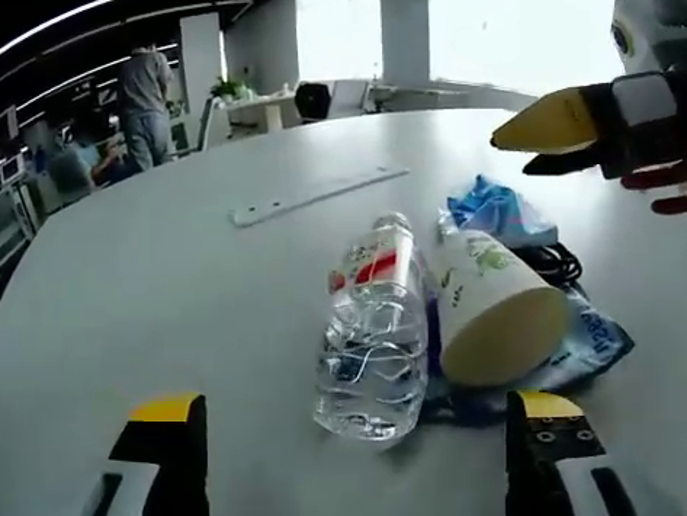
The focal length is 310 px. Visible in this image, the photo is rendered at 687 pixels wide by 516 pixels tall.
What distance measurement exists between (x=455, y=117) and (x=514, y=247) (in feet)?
3.548

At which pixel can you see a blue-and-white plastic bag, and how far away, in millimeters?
(597, 339), 156 millimeters

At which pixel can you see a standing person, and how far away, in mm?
[144,93], 1748 mm

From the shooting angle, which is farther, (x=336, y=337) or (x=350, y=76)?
(x=350, y=76)

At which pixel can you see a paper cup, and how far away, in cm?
[493, 310], 12.3 cm

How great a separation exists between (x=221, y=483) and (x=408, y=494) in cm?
9.7

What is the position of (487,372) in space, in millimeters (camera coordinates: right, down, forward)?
(76, 60, 142)

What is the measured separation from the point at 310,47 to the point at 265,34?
139.5 centimetres

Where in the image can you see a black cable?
(559,259)

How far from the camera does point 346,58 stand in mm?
3219

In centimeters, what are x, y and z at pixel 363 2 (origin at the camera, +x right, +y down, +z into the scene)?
(21.7, -291.2, 258.5)

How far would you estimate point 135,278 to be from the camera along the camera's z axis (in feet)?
0.926

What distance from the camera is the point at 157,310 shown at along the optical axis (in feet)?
0.779

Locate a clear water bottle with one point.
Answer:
[374,332]

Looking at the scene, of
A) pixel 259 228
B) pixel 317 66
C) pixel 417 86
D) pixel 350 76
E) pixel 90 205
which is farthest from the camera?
pixel 317 66

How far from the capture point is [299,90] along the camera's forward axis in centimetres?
223.4

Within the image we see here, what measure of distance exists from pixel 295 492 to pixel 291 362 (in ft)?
0.286

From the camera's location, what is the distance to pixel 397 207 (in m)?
0.377

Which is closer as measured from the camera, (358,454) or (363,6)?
(358,454)

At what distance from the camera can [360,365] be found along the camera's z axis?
0.150 metres

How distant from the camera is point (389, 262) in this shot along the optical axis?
0.557 ft

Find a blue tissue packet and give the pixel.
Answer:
(488, 208)

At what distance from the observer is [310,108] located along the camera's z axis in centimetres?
226.9
